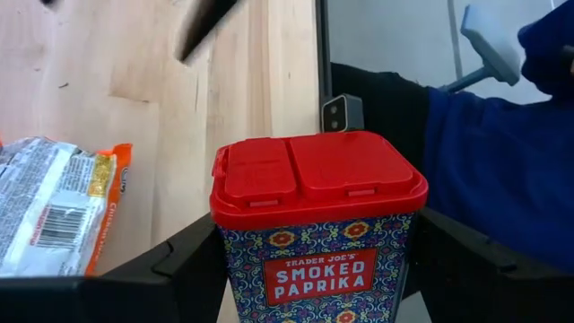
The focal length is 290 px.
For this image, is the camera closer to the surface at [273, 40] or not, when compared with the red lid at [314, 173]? no
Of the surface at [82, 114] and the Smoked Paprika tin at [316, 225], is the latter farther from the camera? no
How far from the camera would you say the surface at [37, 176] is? about 20.7 centimeters
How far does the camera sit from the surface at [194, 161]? about 29.1 centimeters
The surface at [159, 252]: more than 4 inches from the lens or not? no
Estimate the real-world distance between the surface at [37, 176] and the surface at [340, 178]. about 23.2 centimeters
